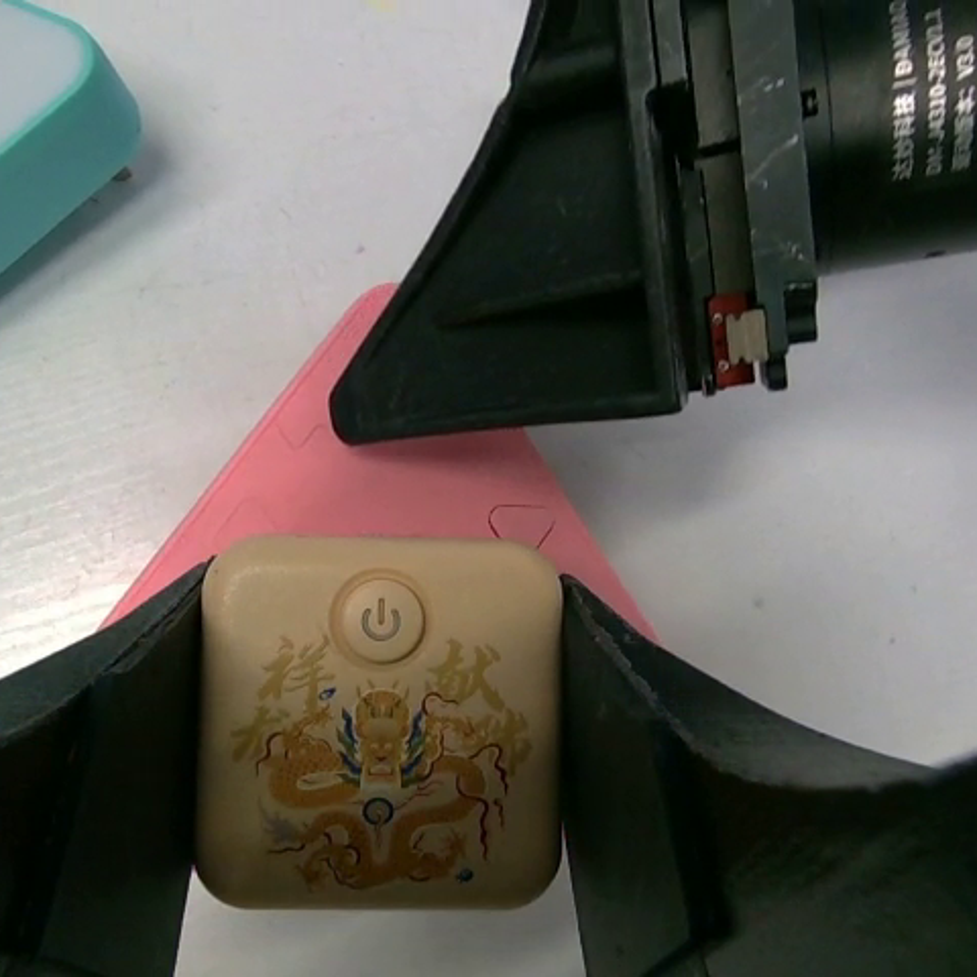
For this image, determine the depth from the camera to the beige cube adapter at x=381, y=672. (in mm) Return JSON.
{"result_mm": 119}
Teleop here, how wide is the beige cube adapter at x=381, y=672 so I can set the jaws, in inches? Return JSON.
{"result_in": 2.1}
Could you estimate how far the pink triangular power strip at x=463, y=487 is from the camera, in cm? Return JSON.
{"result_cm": 19.5}
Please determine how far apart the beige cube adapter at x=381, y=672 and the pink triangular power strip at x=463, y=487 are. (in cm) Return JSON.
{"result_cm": 8.3}
